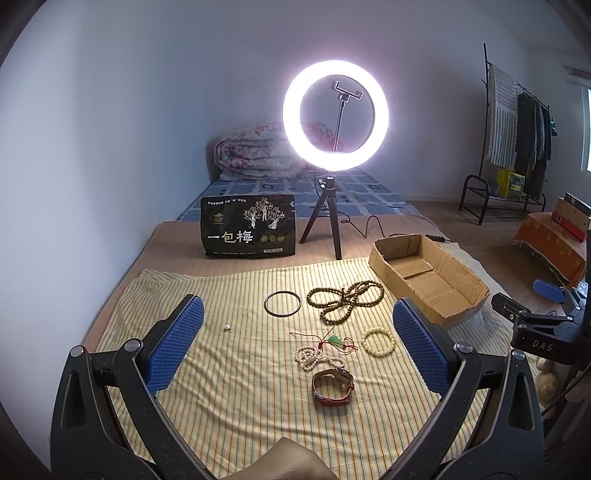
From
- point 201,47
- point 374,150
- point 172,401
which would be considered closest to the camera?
point 172,401

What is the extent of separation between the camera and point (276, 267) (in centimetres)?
53.6

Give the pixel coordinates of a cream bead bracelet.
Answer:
(378, 340)

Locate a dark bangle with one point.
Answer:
(283, 304)

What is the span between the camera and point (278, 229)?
555 millimetres

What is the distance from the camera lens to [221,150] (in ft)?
3.85

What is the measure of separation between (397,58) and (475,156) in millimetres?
1314

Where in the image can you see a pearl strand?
(314, 357)

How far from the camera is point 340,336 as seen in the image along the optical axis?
352 mm

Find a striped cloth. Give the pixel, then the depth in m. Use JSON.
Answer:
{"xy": [229, 377], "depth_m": 0.281}

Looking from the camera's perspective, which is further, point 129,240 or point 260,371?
point 129,240

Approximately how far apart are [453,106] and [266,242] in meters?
2.21

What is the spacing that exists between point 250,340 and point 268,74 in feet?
5.67

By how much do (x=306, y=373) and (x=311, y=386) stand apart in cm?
2.6

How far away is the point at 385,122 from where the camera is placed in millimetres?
478

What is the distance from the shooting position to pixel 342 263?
541mm

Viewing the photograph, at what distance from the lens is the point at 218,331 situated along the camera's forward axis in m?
0.36

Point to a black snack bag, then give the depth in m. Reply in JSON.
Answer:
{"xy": [248, 226], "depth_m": 0.546}

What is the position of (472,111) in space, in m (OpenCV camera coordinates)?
(1.794, -1.236, 1.532)

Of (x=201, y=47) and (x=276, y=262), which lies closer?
(x=276, y=262)

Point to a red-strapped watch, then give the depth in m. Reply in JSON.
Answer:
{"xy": [332, 386], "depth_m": 0.272}

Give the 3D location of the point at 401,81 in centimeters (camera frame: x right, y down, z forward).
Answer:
(89.4, -128.6, 146.3)

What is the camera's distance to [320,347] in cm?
33.2
